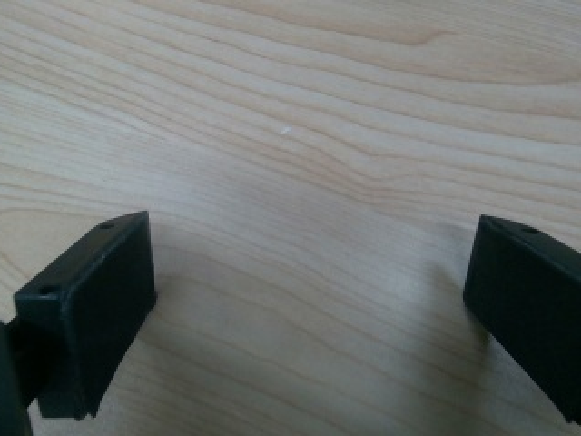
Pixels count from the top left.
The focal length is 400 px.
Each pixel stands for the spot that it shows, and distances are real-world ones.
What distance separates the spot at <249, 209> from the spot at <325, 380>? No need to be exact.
approximately 50 mm

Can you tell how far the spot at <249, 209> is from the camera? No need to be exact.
approximately 113 mm

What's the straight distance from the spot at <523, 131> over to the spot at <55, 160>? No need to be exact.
approximately 149 mm

